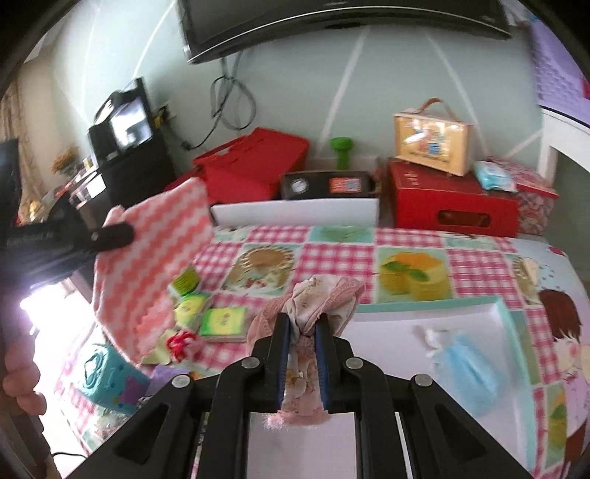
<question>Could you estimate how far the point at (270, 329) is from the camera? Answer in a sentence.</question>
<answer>I'd estimate 12.0cm.</answer>
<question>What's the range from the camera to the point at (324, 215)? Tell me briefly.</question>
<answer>About 46.8cm.</answer>
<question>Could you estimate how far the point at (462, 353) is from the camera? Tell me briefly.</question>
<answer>About 16.9cm.</answer>
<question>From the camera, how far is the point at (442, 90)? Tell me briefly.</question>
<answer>Close to 41.2cm.</answer>
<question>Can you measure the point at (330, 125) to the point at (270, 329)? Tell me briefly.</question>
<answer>About 67.9cm, straight-line.</answer>
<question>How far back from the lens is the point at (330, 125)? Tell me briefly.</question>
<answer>Approximately 60.9cm.</answer>
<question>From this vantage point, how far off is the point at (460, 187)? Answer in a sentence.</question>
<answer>It's roughly 40.0cm from the lens.</answer>
